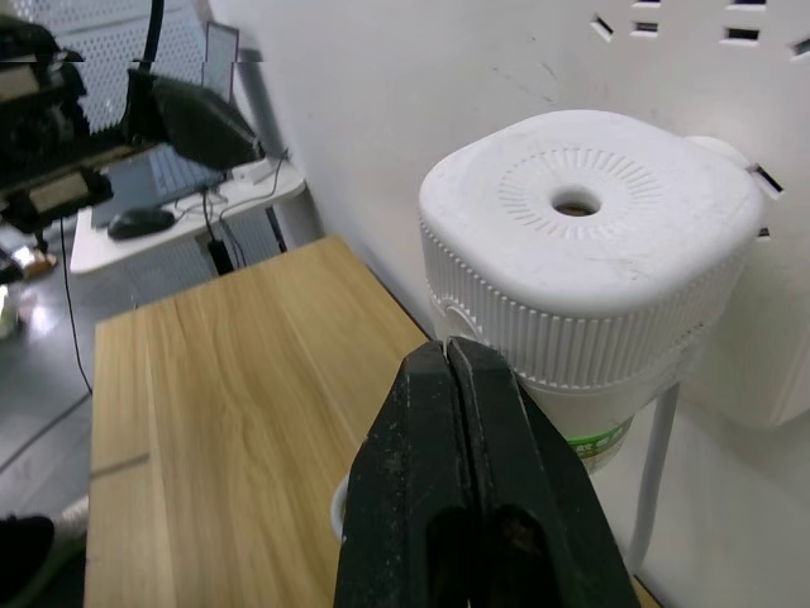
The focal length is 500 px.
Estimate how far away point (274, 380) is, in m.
0.447
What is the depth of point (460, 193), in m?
0.093
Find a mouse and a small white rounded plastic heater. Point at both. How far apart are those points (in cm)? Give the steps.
Mouse: pixel (136, 222), depth ~ 82.9 cm
Small white rounded plastic heater: pixel (589, 237), depth ~ 8.2 cm
Difference across the image ~ 50.7 cm
Depth difference = 82.9 - 8.2 = 74.7 cm
Distance = sqrt(difference across the image**2 + depth difference**2) = sqrt(50.7**2 + 74.7**2) = 90.3 cm
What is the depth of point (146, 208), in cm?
84.6
